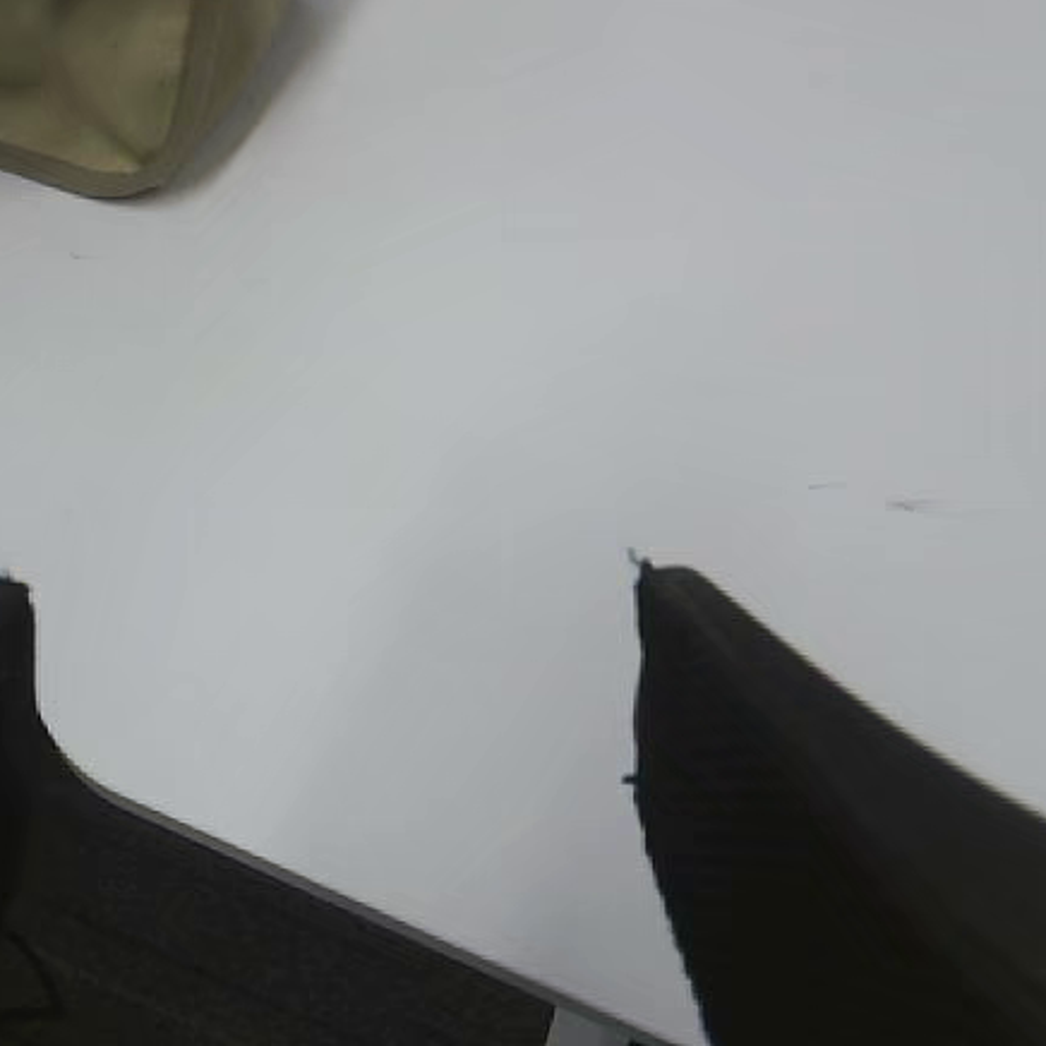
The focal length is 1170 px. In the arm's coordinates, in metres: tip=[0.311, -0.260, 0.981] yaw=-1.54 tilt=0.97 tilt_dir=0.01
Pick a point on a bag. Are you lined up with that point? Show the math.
Bag: pixel (63, 39)
Where the gripper would land if lowered straight down: (304, 956)
Gap right in the picture ~ -0.088 m
Gap up in the picture ~ 0.299 m
Picture right, in the arm's axes = (cos(yaw), sin(yaw)) = (cos(-1.54), sin(-1.54)) = (0.031, -1.000)
Picture up, in the arm's axes = (-sin(yaw), cos(yaw)) = (1.000, 0.031)
Move = gap right * picture right + gap up * picture up = -0.088 * (0.031, -1.000) + 0.299 * (1.000, 0.031) = (0.296, 0.097) m
Target = tip + move = (0.311, -0.260) + (0.296, 0.097) = (0.607, -0.163) m
Length of the move = sqrt(0.296**2 + 0.097**2) = 0.311 m
Lined up (within 0.02 m)? 0.311 >= 0.02, so no
